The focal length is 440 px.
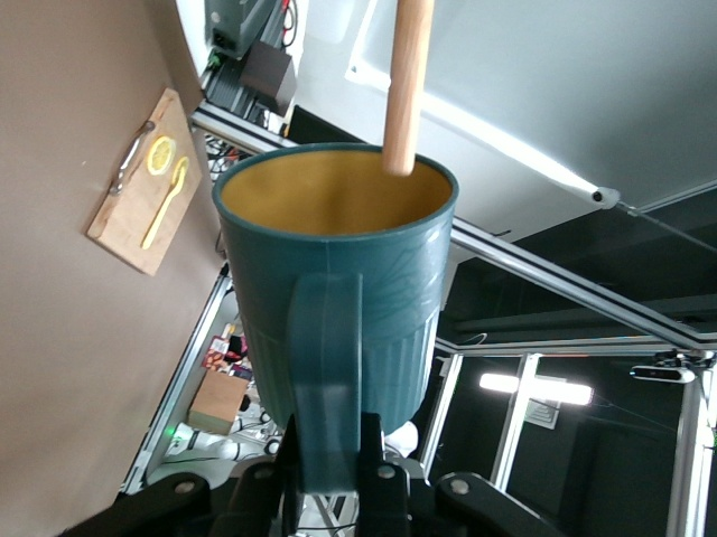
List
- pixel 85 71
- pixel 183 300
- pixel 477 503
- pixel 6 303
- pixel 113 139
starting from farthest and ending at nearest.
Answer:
pixel 183 300, pixel 113 139, pixel 6 303, pixel 85 71, pixel 477 503

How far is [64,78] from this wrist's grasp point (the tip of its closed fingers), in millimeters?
426

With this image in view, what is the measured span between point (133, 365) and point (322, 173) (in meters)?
1.109

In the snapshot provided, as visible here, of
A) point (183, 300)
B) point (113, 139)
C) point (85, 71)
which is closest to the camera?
point (85, 71)

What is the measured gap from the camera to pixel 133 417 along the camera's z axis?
1.376 m

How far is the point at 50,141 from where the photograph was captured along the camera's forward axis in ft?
1.361

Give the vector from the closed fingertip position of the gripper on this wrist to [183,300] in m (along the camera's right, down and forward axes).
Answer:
(-0.554, 0.023, 1.202)

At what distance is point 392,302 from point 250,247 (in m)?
0.043

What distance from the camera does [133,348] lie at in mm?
1025

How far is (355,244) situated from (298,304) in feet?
0.070

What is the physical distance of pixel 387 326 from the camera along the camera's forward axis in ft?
0.426

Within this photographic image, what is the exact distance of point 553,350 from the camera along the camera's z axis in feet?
5.003

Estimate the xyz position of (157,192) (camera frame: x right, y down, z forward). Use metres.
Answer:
(-0.336, -0.132, 0.709)

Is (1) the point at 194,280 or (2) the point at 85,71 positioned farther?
(1) the point at 194,280

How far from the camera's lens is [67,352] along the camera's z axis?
65.9cm

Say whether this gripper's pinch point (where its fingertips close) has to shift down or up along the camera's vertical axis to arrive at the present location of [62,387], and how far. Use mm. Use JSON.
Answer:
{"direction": "down", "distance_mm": 122}

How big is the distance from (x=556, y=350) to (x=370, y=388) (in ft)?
5.094

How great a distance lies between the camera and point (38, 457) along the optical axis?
2.351 feet

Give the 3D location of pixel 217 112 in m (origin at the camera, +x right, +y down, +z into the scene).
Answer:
(-0.251, -0.280, 0.752)

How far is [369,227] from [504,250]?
776mm

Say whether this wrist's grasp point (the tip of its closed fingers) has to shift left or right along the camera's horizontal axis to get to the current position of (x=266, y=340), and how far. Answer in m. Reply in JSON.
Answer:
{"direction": "left", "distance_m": 0.020}

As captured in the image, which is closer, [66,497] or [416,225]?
[416,225]

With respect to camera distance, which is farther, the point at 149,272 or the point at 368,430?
the point at 149,272

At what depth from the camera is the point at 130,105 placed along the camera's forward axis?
0.534 meters

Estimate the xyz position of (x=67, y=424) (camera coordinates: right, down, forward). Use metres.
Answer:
(-0.544, 0.280, 0.795)

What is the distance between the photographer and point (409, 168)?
15.7 centimetres
